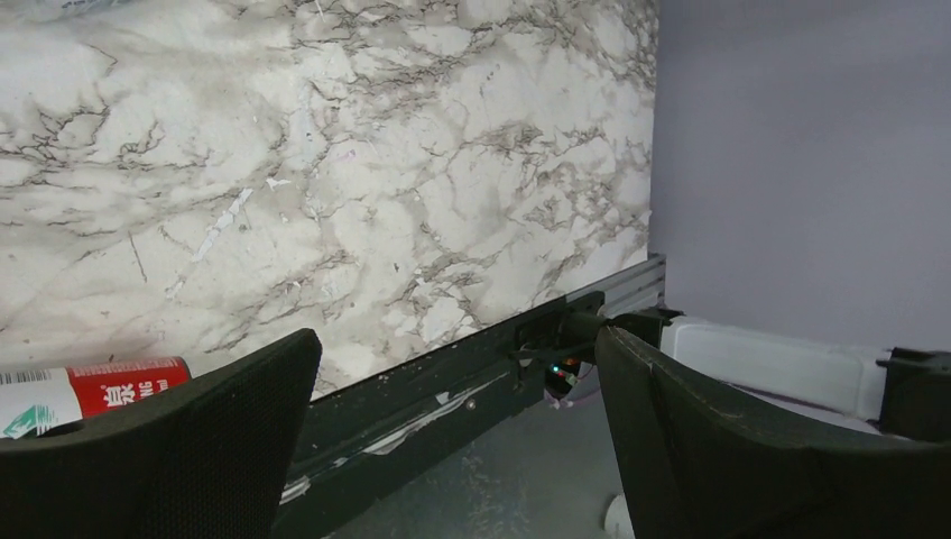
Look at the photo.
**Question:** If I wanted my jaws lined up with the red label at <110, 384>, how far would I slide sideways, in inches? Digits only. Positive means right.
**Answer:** -7.3

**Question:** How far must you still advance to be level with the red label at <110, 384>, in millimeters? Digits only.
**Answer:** 37

